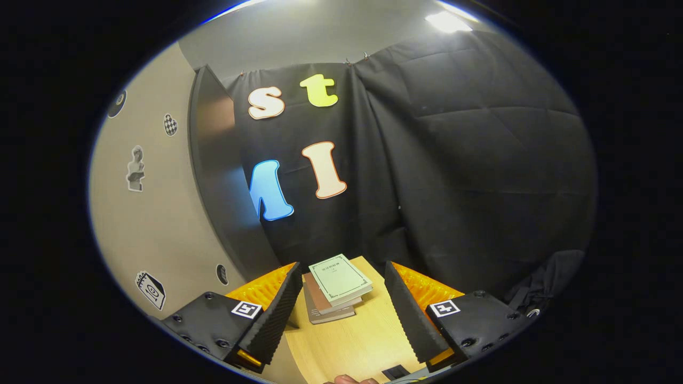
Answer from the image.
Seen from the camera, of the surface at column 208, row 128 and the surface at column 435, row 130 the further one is the surface at column 435, row 130.
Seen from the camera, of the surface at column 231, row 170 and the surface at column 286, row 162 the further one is the surface at column 286, row 162.
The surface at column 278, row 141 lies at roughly 0.724 meters from the camera.
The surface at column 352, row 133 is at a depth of 0.827 meters.
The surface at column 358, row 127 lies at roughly 0.797 meters from the camera.
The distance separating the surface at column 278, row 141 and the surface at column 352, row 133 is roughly 0.374 meters.
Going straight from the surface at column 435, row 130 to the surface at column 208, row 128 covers 0.783 meters.
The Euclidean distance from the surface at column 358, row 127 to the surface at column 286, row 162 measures 0.409 meters.
